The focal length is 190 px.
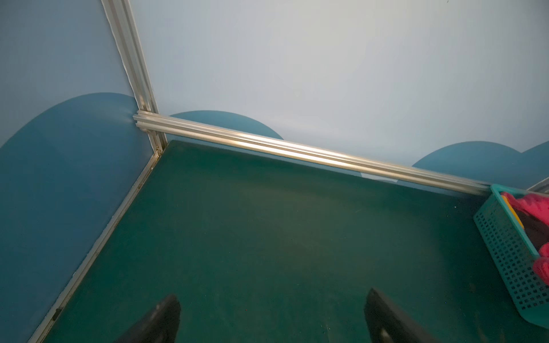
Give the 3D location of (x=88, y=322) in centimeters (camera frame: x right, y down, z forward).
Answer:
(-28.6, 20.0, 29.9)

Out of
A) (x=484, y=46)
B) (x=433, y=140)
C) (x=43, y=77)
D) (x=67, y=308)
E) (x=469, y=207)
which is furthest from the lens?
(x=469, y=207)

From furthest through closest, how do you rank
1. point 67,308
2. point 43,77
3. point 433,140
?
point 433,140 > point 67,308 > point 43,77

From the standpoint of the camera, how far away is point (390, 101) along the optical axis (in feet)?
1.486

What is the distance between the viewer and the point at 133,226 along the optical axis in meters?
0.399

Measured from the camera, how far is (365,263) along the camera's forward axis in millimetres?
442

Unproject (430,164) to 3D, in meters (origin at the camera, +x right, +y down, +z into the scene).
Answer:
(0.478, -0.060, 0.573)

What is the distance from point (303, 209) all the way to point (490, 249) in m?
0.527

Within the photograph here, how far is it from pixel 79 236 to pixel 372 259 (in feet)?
2.009

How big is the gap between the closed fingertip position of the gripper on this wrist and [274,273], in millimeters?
322

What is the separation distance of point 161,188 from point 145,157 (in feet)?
0.424

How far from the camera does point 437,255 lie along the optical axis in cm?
49.0

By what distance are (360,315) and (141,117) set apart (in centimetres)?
63.9

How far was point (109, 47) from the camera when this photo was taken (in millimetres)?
373

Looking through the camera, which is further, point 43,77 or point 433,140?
point 433,140

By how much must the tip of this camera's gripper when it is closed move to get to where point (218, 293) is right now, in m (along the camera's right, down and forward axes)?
(-0.097, 0.135, 0.261)

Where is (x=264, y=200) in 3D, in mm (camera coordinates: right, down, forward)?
(-16, 38, 495)

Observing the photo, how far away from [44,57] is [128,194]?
0.921 feet

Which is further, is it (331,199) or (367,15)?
(331,199)

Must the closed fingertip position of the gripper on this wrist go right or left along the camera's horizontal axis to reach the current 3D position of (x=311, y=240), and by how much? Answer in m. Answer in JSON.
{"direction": "right", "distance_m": 0.097}

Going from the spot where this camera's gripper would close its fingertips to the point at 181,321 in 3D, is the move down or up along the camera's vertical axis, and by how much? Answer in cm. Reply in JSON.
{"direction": "down", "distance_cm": 16.1}

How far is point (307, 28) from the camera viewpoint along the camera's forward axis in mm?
366

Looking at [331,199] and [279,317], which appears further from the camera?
[331,199]

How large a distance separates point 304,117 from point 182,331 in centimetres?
48.7

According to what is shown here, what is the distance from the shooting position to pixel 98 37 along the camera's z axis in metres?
0.347

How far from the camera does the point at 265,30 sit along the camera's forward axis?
0.373 m

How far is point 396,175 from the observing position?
0.561 meters
